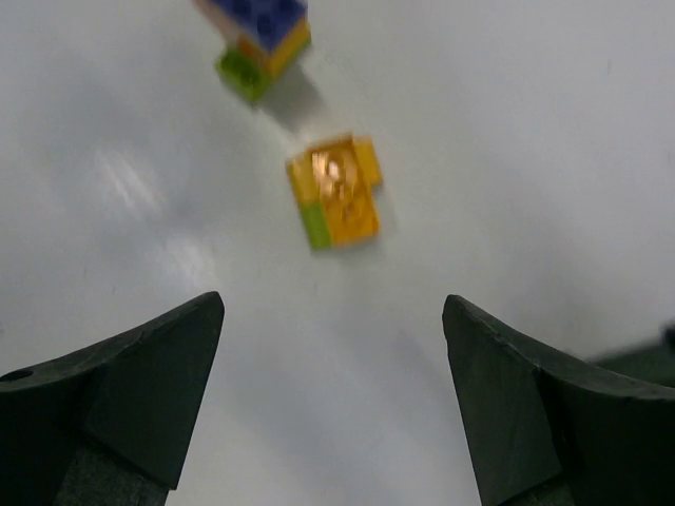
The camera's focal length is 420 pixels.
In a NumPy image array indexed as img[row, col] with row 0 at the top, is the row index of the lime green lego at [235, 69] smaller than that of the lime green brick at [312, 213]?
yes
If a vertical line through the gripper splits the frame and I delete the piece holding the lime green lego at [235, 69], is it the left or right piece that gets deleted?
left
